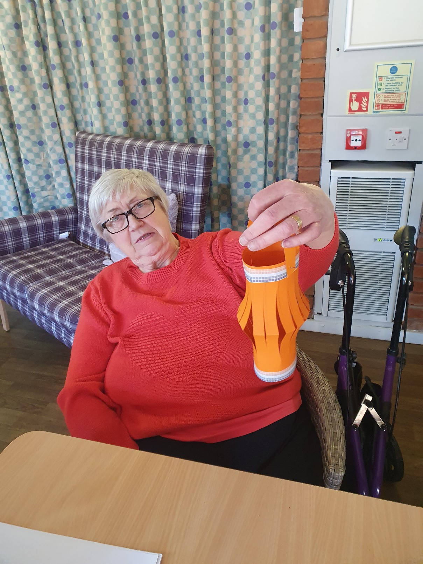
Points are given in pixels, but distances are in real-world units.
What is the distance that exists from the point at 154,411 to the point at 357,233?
1401 mm

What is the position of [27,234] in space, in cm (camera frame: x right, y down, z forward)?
(-118, -30, 255)

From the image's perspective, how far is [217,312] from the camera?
1069mm

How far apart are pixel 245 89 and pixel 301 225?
5.74 feet

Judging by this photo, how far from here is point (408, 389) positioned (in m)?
1.87

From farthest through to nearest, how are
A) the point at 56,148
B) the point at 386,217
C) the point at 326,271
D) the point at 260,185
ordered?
the point at 56,148 > the point at 260,185 > the point at 386,217 > the point at 326,271

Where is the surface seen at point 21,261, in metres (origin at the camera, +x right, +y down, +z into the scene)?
(-1.13, -0.12, 2.37)

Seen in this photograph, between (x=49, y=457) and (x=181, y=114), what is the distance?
209 cm

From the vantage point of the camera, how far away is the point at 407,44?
1.64 m

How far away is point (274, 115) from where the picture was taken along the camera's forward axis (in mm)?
2158

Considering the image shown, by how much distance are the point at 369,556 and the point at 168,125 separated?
2.41 metres

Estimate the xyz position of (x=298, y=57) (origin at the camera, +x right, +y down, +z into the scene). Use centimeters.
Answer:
(46, -117, 207)

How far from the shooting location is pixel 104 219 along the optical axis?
4.08 ft

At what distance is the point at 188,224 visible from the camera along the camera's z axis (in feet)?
7.19

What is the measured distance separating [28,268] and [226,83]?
4.96ft

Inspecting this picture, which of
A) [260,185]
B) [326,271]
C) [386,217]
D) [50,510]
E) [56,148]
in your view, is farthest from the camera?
[56,148]

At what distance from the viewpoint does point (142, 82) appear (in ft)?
7.93

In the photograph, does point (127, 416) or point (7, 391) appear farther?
point (7, 391)

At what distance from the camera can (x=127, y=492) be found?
2.07 ft

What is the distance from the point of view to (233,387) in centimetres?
105

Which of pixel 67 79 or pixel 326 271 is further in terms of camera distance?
pixel 67 79

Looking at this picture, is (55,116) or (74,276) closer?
(74,276)

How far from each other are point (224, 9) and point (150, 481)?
222 cm
